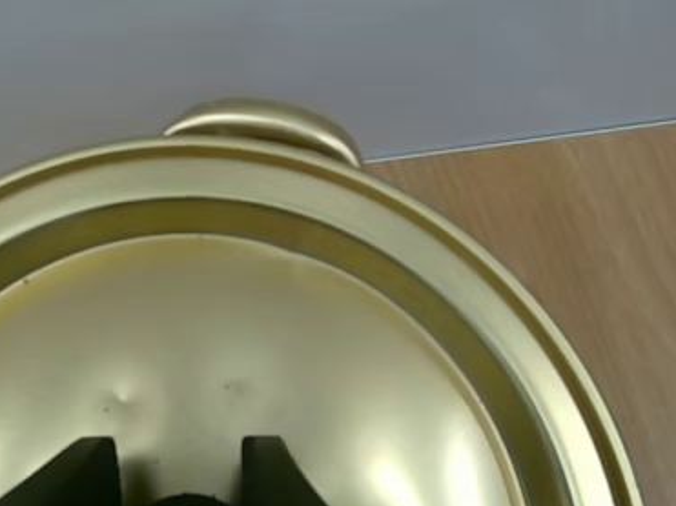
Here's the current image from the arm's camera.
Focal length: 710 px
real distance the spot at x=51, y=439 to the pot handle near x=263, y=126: 7.8 centimeters
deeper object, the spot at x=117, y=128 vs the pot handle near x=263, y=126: the spot at x=117, y=128
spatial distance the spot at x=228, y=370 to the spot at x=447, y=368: 4.4 centimeters
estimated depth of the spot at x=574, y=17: 20.1 centimeters
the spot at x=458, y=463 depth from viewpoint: 14.0 centimeters
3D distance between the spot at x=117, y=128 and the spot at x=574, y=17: 13.0 centimeters
